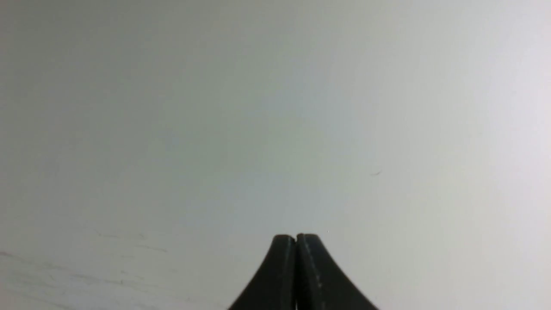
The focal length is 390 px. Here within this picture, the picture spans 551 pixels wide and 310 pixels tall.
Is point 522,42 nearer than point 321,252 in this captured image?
No

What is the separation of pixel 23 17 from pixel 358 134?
370 millimetres

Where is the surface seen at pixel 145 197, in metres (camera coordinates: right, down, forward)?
(-0.151, 0.039, 0.430)

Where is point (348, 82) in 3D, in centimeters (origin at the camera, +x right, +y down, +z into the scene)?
(6.6, -8.1, 39.8)

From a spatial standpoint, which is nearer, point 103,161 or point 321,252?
point 321,252

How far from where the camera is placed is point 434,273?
1.376ft

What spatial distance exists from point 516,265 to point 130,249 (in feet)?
1.358

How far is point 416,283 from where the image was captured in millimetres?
420

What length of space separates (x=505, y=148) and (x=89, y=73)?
0.438m

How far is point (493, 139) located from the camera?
1.288 feet

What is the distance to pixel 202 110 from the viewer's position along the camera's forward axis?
42.1 cm

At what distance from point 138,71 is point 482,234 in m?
0.402

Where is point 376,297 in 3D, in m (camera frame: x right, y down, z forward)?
(0.099, 0.145, 0.420)

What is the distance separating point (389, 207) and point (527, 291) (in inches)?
6.72

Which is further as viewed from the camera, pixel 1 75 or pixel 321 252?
pixel 1 75

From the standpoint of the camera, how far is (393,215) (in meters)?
0.419

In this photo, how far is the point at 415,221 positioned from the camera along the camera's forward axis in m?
0.418

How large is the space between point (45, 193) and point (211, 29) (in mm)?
254

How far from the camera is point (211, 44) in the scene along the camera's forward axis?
0.404 metres

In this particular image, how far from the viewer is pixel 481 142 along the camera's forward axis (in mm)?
395

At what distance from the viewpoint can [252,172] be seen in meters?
0.427
